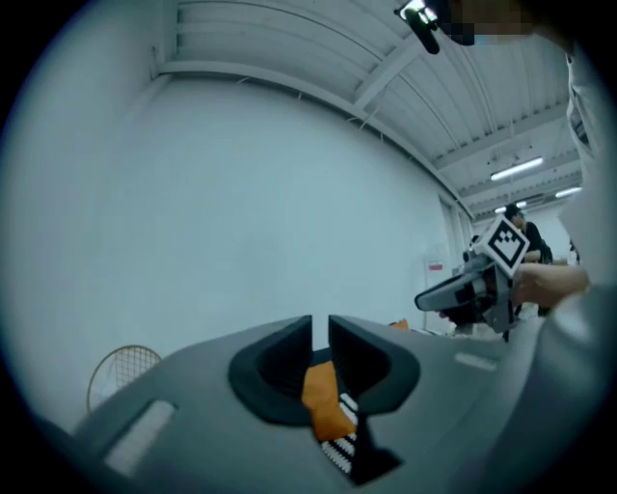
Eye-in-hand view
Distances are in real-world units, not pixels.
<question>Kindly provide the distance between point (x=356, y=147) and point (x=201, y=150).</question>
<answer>150.3 centimeters</answer>
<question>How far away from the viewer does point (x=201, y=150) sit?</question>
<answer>72.9 centimeters</answer>
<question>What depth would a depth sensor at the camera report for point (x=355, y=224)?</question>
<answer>119.6 centimeters</answer>
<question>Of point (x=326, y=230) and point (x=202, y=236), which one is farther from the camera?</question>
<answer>point (x=326, y=230)</answer>
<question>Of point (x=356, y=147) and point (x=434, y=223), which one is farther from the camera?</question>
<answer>point (x=434, y=223)</answer>
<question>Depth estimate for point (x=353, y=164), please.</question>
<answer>134.0 centimeters</answer>
